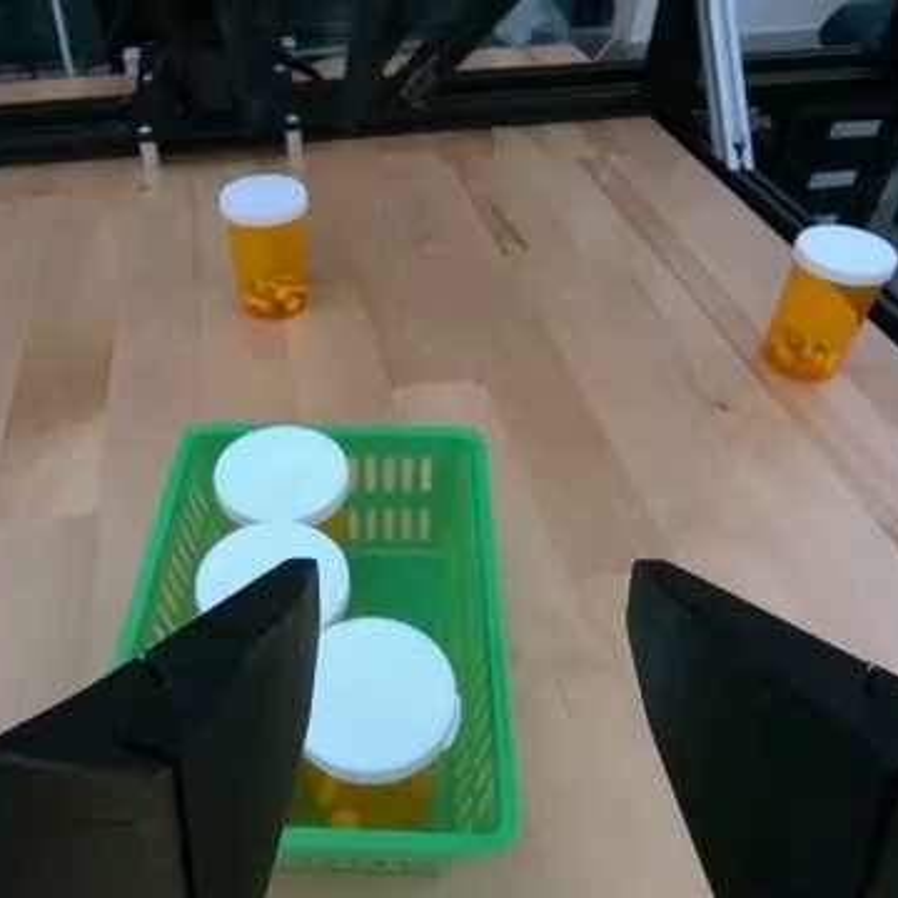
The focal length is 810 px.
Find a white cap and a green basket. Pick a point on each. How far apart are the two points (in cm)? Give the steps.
White cap: at (385, 699), depth ≈ 21.1 cm
Green basket: at (425, 572), depth ≈ 32.7 cm
Gap in the image plane ≈ 2.4 cm
Depth gap = 32.7 − 21.1 = 11.6 cm
Distance = √(gap in the image plane² + depth gap²) = √(2.4² + 11.6²) = 11.8 cm
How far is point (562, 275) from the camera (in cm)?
49.1
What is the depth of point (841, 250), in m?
0.383
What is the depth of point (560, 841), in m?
0.251
